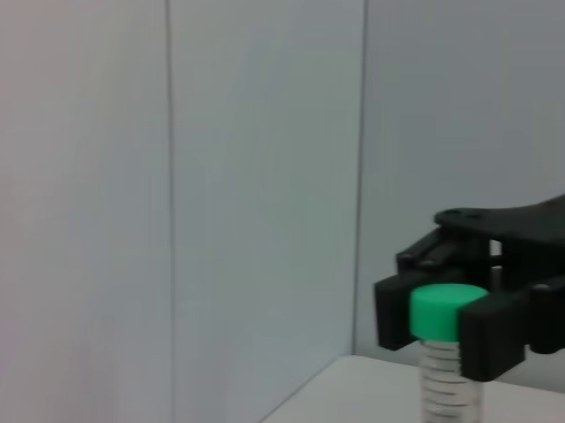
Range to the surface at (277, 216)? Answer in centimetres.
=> 65.4 centimetres
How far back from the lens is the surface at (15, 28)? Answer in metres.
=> 0.364 metres
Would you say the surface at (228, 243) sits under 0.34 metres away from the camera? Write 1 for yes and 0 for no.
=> 0
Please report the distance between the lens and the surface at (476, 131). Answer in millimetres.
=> 784 millimetres
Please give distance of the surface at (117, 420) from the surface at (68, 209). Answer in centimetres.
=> 15.2 centimetres
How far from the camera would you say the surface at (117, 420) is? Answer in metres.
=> 0.465 metres
